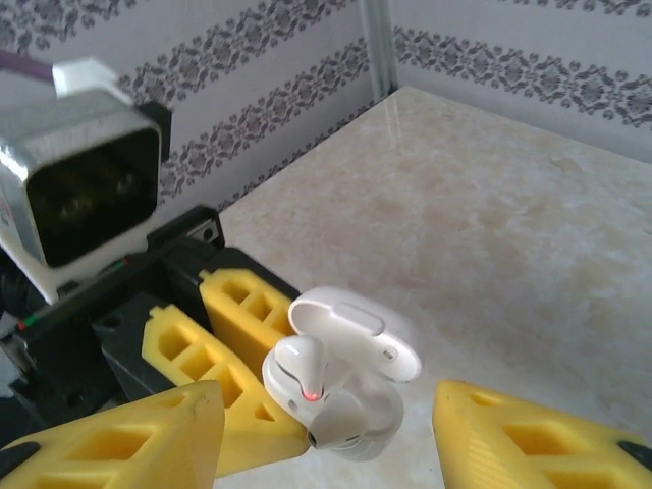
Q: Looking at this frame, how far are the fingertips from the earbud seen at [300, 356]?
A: 2 centimeters.
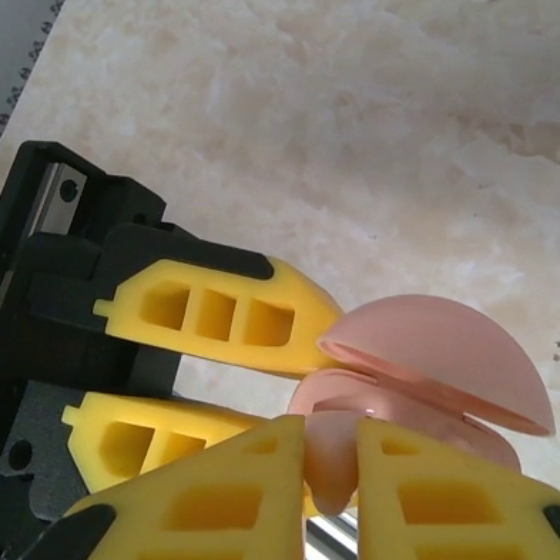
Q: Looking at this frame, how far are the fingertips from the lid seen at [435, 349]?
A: 3 centimeters.
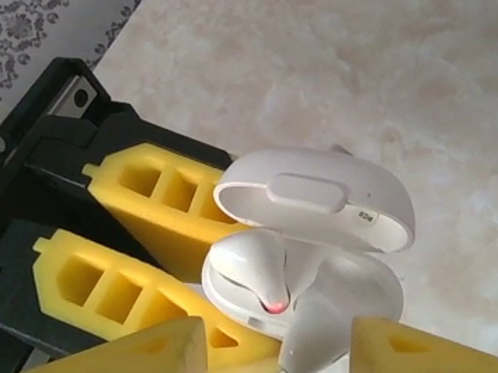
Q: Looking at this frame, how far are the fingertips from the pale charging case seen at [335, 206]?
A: 3 centimeters.
